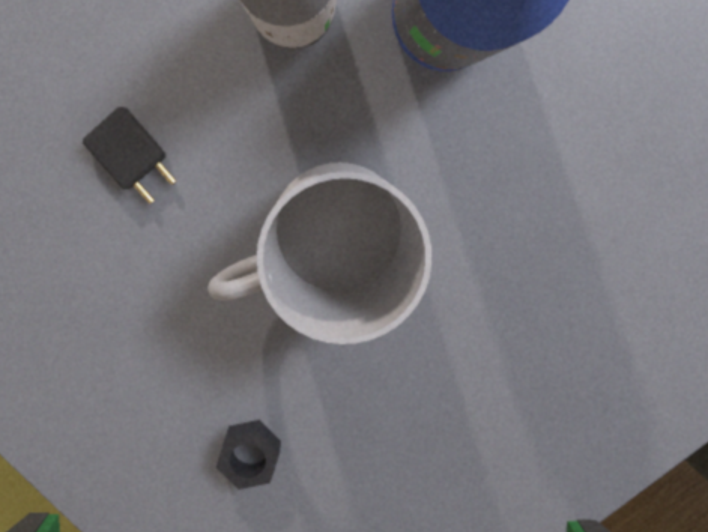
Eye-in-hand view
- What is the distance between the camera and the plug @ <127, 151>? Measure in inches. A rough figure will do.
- About 16 in.
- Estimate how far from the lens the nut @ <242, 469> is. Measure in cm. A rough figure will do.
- The nut @ <242, 469> sits about 46 cm away.
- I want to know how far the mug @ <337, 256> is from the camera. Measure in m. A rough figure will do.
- That's 0.45 m.
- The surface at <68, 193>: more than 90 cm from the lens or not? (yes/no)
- No
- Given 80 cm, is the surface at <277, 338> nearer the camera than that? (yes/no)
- Yes
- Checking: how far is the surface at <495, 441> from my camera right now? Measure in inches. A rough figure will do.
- About 19 in.
